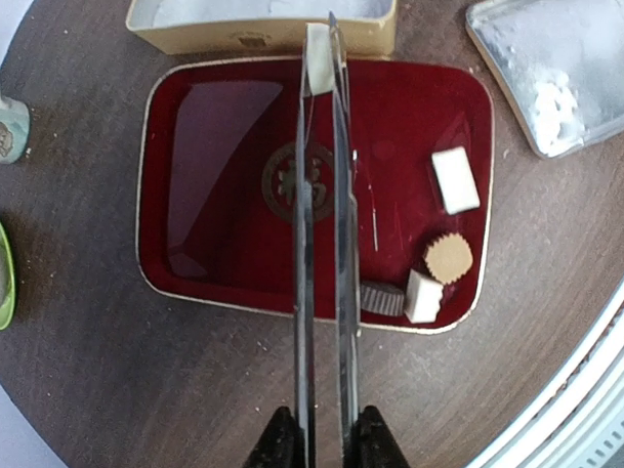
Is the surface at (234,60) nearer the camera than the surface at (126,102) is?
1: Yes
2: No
1

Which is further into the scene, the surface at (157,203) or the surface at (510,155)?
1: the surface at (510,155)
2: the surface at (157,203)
2

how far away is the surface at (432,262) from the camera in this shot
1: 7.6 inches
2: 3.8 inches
1

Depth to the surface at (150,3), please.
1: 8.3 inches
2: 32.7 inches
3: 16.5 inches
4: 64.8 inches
1

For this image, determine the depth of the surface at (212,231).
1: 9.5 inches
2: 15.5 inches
1

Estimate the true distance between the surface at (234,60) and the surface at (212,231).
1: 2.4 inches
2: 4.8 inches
2

